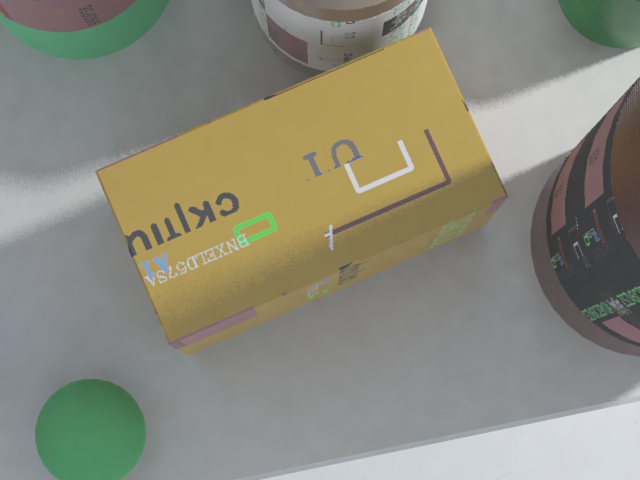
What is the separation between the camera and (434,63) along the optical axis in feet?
1.608

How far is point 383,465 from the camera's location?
134.2 centimetres

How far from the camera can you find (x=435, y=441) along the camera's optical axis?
1.802 ft

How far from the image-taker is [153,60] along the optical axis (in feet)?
1.858

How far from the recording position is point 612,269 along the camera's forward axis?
1.426 ft

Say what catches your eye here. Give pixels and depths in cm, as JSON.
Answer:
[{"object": "ball", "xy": [90, 431], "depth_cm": 50.9}]

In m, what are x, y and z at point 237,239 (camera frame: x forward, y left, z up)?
(0.483, 0.027, 0.000)

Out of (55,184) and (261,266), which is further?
(55,184)

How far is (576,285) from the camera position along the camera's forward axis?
1.617 ft

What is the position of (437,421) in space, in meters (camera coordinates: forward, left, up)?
(0.549, -0.044, -0.068)

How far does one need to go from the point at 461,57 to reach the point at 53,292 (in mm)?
181

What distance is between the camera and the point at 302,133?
487 millimetres

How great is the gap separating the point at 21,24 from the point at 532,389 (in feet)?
0.761

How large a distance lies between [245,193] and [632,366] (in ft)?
0.558

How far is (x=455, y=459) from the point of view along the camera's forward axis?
1343mm

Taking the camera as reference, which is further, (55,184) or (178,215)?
(55,184)

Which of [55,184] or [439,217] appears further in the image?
[55,184]

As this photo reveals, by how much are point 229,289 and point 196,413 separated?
3.39 inches
